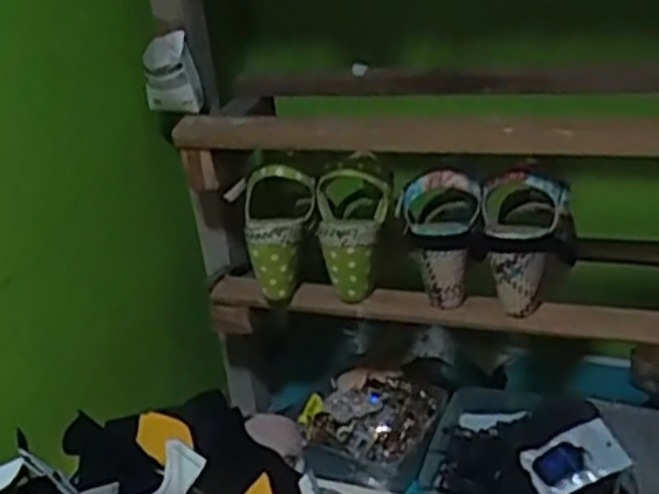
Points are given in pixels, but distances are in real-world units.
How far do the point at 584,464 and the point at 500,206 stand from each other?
0.286 meters

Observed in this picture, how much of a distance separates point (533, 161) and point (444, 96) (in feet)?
0.390

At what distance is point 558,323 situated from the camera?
0.834 m

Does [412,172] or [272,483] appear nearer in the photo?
[272,483]

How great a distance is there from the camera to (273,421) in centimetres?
81.0

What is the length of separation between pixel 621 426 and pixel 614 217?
0.239 meters

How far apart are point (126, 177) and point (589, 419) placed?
0.569m

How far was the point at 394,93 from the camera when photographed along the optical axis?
87.8cm

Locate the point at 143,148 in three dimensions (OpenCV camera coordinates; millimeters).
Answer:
(-200, -106, 906)

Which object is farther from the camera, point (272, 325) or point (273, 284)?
point (272, 325)

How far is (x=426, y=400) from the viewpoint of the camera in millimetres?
1017

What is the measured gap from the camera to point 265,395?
1.129 meters

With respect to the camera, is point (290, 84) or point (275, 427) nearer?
point (275, 427)

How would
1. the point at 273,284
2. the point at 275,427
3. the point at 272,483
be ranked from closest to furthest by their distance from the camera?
the point at 272,483 < the point at 275,427 < the point at 273,284

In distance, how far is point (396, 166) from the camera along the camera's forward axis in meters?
0.838

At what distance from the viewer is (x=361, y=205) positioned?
100.7cm

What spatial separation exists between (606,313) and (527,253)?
0.101 meters

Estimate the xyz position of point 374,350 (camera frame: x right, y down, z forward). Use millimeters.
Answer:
(64, 150, 1231)

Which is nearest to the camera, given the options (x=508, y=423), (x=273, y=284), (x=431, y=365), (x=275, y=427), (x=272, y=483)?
(x=272, y=483)

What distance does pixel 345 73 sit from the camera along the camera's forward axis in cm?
91.3

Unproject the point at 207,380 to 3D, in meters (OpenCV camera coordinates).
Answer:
(-0.153, 0.169, 1.065)

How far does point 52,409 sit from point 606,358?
0.725 metres

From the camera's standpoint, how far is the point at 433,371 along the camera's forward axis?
115.8 cm
